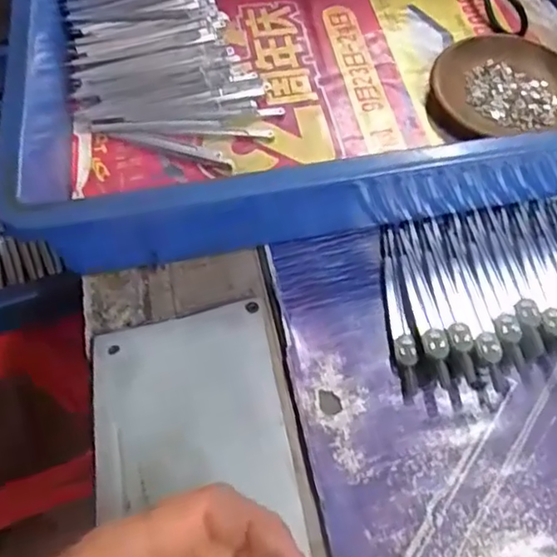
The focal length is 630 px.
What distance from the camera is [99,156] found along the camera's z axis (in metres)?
0.434

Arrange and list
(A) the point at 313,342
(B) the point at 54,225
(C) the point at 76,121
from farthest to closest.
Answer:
(C) the point at 76,121
(A) the point at 313,342
(B) the point at 54,225

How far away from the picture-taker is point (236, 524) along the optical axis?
245 millimetres

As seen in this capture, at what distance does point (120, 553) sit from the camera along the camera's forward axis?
24.6 centimetres

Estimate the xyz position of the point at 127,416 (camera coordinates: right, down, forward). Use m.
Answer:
(-0.074, 0.068, 0.335)

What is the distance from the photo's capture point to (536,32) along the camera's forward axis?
0.454 metres

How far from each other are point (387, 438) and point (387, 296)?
0.085 m

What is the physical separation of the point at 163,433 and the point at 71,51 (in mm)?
276

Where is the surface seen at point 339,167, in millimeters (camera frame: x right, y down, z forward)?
(33, -59, 328)

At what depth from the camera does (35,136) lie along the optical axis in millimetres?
433

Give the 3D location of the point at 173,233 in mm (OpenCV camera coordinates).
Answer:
(-56, -26, 352)

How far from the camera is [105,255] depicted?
0.369 metres

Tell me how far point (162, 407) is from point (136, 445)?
0.068ft

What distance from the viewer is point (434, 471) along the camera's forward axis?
0.326 m

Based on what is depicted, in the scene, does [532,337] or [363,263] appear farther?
[363,263]

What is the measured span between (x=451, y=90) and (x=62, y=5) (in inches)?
11.28

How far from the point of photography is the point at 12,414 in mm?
998

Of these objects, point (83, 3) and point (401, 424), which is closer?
point (401, 424)

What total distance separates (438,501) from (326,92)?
292mm

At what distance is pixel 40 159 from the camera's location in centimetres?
43.1

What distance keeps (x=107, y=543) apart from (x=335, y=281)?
19.3 cm

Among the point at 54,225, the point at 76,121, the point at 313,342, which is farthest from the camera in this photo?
the point at 76,121

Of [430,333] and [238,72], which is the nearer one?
[430,333]
